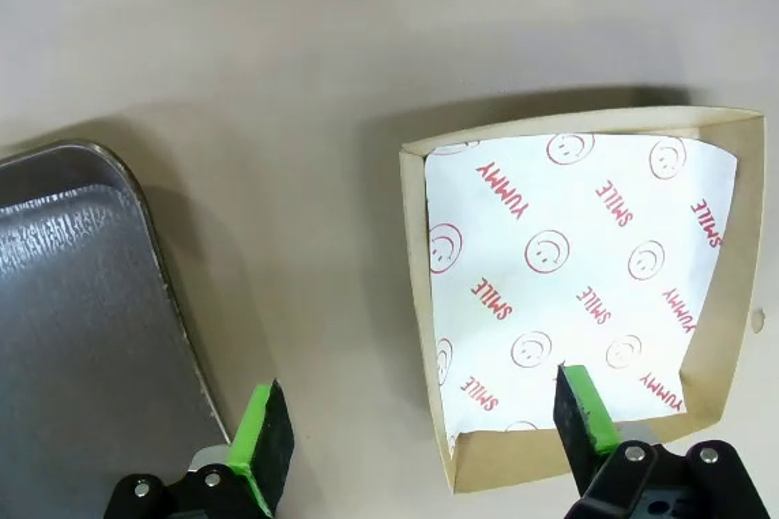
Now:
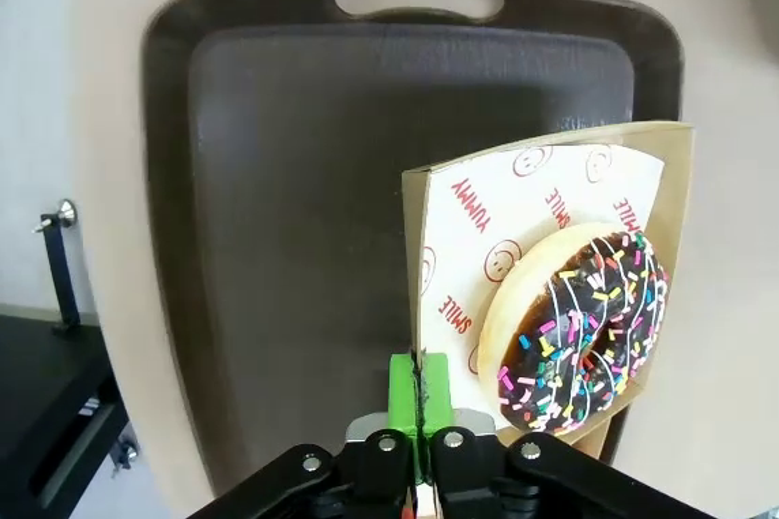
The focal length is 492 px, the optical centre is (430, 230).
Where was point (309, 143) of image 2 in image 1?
out of view
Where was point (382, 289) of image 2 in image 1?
[39, 464]
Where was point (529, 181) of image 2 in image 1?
moved
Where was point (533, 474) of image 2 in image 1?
on the gripper
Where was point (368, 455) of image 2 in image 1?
on the gripper
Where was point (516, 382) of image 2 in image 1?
out of view
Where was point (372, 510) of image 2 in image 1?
on the gripper
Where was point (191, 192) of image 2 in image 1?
out of view
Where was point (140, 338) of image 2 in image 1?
out of view
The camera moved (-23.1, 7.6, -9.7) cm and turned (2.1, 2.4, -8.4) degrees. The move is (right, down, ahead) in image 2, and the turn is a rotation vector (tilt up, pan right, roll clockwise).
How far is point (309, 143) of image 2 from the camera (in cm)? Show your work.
In image 1: out of view, so can't triangulate
Estimated depth ≈ 25.6 cm
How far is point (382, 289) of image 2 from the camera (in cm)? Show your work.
In image 1: (39, 464)
Lens distortion: too large to triangulate
Estimated depth ≈ 28.2 cm
